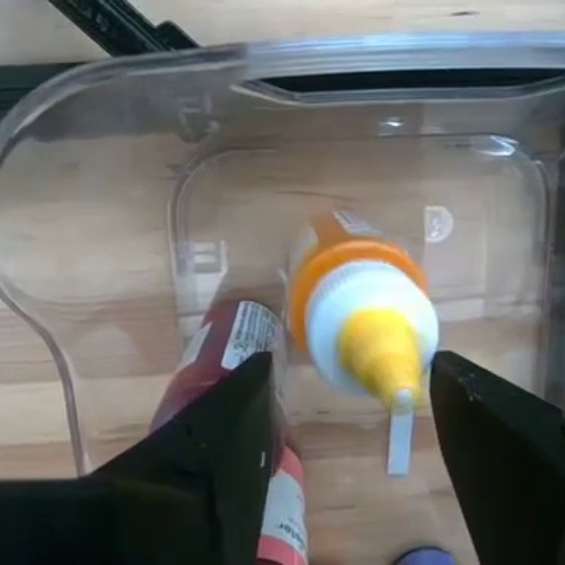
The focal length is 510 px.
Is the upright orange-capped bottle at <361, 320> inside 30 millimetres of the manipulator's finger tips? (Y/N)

Y

